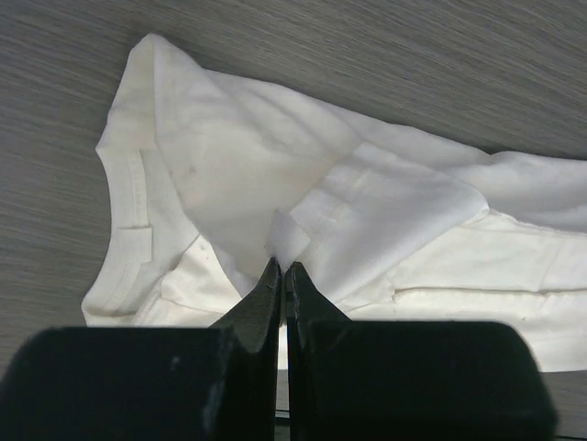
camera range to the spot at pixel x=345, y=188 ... 31.3 cm
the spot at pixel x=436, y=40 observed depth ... 30.4 cm
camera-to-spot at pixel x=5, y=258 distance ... 28.5 cm
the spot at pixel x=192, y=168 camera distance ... 28.6 cm
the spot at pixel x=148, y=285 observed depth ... 31.4 cm
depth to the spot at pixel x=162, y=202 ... 29.7 cm
